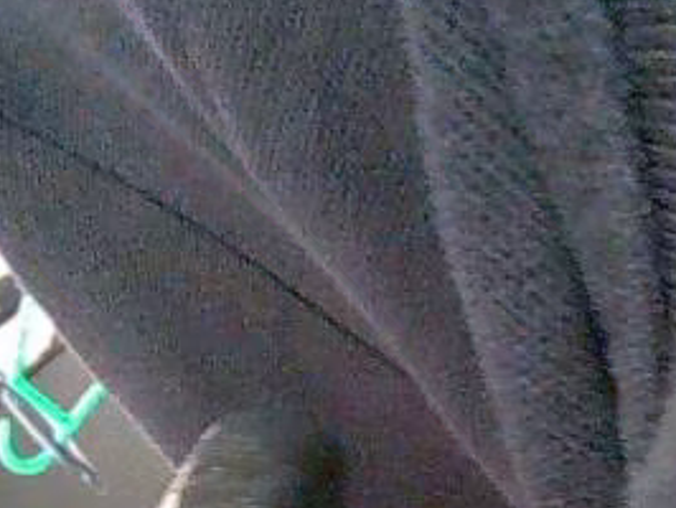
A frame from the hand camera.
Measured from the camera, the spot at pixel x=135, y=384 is 14.4 centimeters away.
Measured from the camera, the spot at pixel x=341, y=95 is 8.5 centimeters away.
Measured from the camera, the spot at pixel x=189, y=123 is 11.1 centimeters away.
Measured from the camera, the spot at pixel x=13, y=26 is 13.7 centimeters away.
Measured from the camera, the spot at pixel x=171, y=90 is 10.9 centimeters away.
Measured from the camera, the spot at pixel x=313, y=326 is 11.7 centimeters away.
